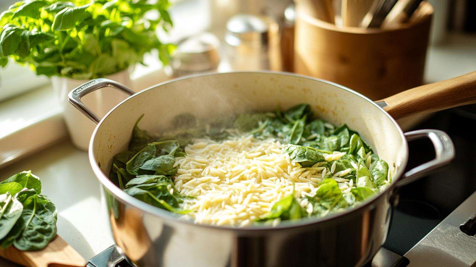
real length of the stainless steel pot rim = 0.244 m
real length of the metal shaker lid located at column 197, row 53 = 0.068 m
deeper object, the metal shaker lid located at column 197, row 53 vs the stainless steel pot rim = The metal shaker lid
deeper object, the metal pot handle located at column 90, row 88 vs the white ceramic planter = The white ceramic planter
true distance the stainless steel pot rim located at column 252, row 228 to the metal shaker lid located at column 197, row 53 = 0.386 m
